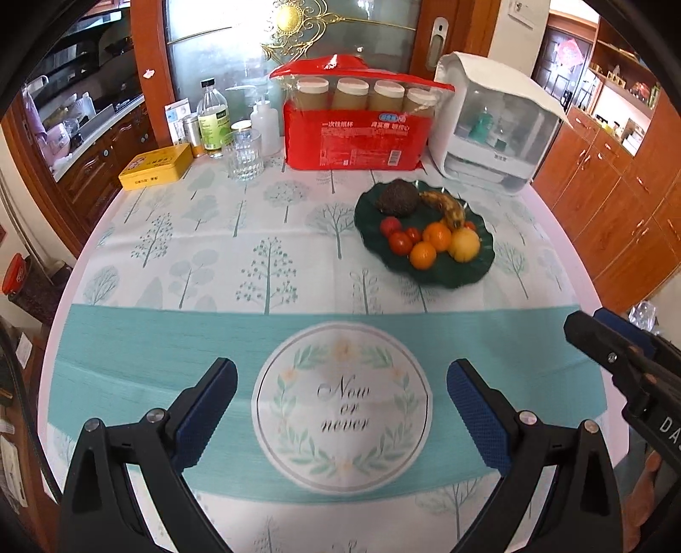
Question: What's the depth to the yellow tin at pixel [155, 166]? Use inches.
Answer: Roughly 17.0 inches.

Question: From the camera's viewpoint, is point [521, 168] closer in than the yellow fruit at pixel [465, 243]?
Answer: No

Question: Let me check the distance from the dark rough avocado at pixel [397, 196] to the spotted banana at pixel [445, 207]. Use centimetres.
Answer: Somewhere around 7.9 centimetres.

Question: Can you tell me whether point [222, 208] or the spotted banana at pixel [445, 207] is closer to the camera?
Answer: The spotted banana at pixel [445, 207] is nearer.

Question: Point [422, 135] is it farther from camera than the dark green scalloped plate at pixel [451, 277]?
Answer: Yes

